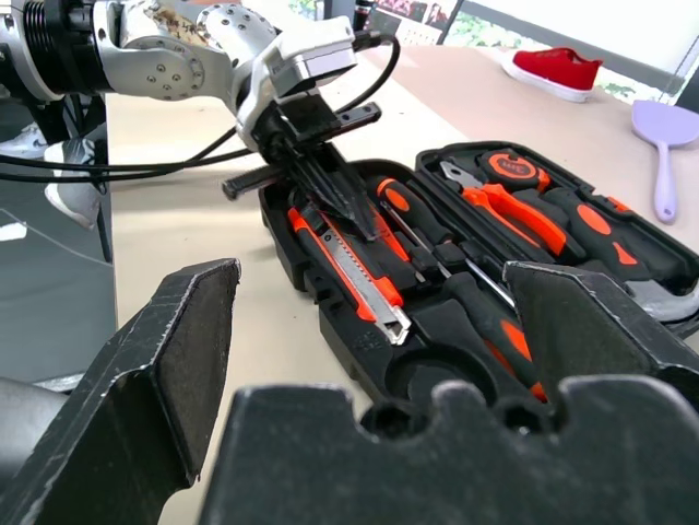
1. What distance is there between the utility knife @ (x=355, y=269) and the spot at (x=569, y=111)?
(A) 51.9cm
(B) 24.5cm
A
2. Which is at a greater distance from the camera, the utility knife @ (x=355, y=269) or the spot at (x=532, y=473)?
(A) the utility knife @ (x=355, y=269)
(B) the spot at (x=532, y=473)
A
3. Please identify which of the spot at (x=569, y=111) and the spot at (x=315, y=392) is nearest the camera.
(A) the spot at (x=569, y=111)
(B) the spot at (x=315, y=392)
B
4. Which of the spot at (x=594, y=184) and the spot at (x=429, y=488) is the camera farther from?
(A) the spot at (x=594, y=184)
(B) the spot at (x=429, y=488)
A
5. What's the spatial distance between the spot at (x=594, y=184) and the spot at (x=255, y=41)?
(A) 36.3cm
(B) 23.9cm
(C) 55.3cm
A
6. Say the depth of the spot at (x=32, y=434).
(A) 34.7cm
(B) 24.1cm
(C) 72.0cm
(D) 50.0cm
A
